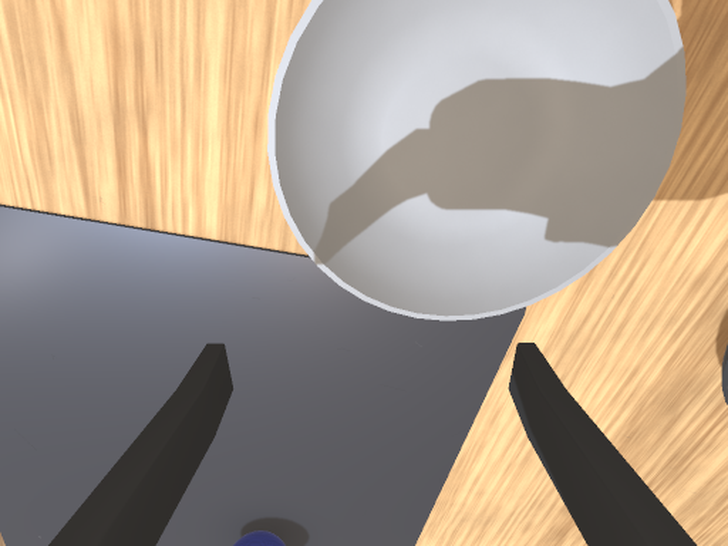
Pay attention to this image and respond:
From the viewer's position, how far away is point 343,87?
19.4cm

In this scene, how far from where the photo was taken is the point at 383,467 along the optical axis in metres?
0.350

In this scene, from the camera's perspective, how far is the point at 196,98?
8.26 inches

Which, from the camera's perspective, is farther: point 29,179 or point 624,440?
point 624,440

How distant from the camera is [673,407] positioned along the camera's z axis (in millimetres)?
321

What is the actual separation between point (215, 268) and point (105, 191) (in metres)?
0.068

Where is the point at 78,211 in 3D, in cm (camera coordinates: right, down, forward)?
(-15.4, -3.3, 23.9)

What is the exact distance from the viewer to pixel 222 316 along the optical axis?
27.3cm

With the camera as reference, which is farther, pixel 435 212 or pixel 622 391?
pixel 622 391

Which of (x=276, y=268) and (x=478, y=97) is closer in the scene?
(x=478, y=97)

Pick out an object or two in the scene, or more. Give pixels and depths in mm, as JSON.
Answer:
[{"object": "bowl", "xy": [472, 144], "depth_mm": 215}]

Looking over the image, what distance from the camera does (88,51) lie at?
0.654 ft

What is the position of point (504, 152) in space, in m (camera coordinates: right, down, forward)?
(0.069, -0.059, 0.217)

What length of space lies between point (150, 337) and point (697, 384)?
0.372 metres

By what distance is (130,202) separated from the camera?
0.776 feet

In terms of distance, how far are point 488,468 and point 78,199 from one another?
1.119ft

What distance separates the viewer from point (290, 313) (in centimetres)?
27.2

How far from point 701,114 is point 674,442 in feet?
0.835
